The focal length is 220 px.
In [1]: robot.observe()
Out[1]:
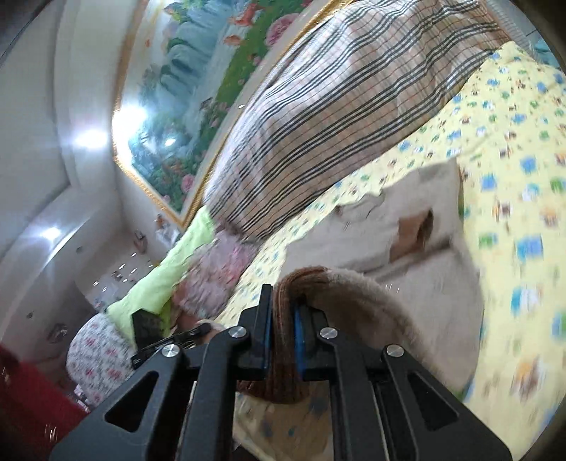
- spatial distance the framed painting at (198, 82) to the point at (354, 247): 97.7cm
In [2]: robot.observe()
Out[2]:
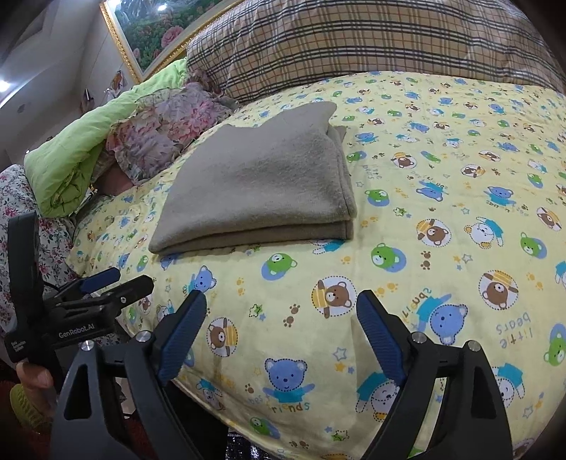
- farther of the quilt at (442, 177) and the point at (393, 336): the quilt at (442, 177)
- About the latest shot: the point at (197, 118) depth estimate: 57.5cm
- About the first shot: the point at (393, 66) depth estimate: 35.8cm
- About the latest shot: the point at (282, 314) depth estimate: 13.9cm
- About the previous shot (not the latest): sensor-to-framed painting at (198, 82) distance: 77.6cm
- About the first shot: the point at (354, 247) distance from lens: 39.7cm
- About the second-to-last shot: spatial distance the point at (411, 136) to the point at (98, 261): 347.8cm
